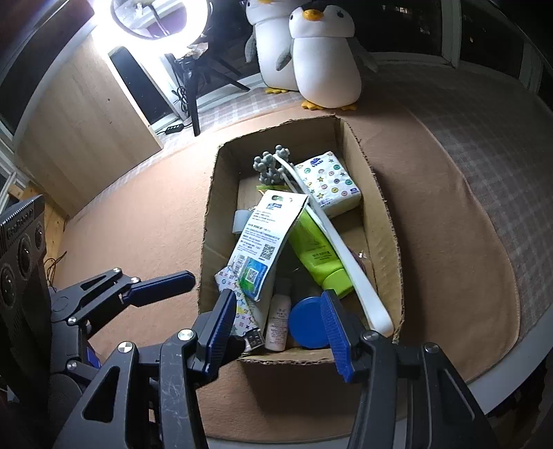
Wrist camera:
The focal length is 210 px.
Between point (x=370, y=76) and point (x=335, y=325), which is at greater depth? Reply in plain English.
That's point (x=370, y=76).
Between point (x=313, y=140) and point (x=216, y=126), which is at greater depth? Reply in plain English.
That's point (x=216, y=126).
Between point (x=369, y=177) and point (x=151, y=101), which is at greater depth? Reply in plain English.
That's point (x=151, y=101).
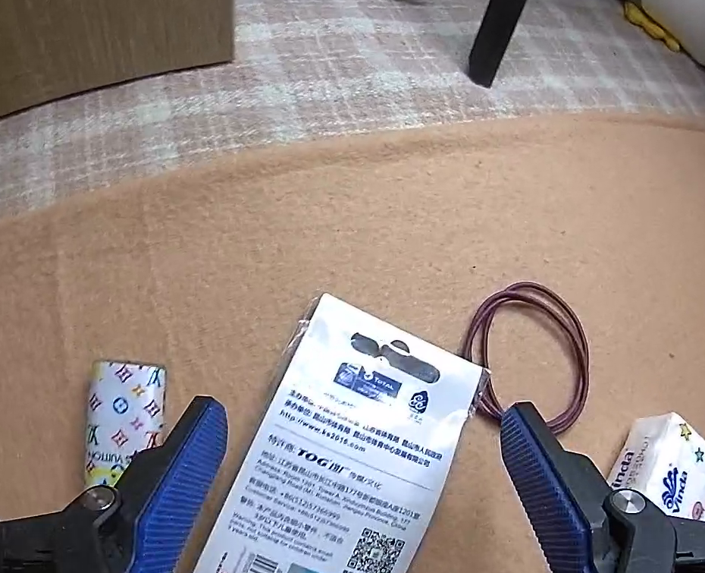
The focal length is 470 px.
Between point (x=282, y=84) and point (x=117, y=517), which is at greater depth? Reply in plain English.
That's point (x=282, y=84).
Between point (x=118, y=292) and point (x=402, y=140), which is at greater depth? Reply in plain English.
That's point (x=402, y=140).
